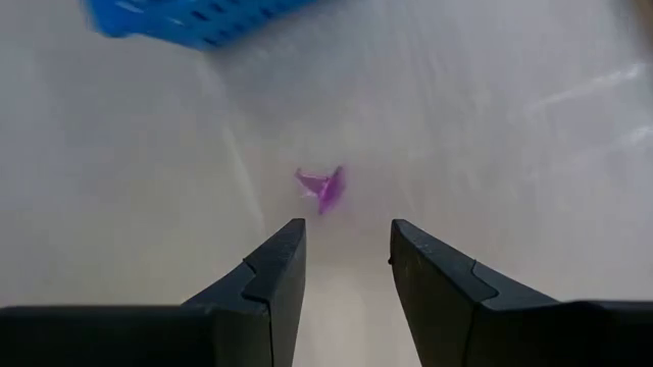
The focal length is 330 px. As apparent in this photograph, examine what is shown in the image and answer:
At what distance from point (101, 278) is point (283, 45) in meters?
0.154

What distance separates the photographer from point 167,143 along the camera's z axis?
0.171 metres

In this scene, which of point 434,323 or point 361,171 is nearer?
point 434,323

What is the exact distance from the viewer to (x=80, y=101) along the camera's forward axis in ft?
0.583

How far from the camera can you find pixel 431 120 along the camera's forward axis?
0.509 feet

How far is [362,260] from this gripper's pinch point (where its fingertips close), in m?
0.054

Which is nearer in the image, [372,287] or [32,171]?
[372,287]

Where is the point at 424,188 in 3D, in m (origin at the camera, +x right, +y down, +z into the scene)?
(0.047, 0.003, 0.156)

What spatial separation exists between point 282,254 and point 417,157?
0.098 meters

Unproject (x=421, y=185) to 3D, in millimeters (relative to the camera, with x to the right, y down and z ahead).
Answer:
(46, 1, 156)

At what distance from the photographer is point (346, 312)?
0.525ft

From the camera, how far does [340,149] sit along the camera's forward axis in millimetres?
161

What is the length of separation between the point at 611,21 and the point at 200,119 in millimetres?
195

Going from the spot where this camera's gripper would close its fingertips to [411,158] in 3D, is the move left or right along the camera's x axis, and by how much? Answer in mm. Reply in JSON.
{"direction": "right", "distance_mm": 30}

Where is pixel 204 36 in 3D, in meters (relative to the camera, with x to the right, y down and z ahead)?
(-0.051, -0.062, 0.141)

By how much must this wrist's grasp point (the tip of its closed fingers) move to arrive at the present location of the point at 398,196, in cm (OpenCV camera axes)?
(2.4, -1.2, 4.8)

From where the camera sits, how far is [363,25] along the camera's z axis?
0.523 feet

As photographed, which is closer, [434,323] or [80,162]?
[434,323]

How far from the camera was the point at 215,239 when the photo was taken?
6.61 inches

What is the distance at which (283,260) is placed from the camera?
76mm

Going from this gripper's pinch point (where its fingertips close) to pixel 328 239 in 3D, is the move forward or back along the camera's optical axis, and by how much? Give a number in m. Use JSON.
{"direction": "forward", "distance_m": 0.052}

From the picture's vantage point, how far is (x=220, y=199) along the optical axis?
6.60 inches

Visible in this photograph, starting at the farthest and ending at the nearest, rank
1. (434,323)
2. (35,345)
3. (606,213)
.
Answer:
(606,213), (434,323), (35,345)

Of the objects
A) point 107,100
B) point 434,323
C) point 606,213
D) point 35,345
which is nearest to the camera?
point 35,345

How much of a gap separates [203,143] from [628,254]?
0.202 m

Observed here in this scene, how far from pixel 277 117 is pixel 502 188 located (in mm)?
111

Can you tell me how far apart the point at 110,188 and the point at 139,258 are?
0.132ft
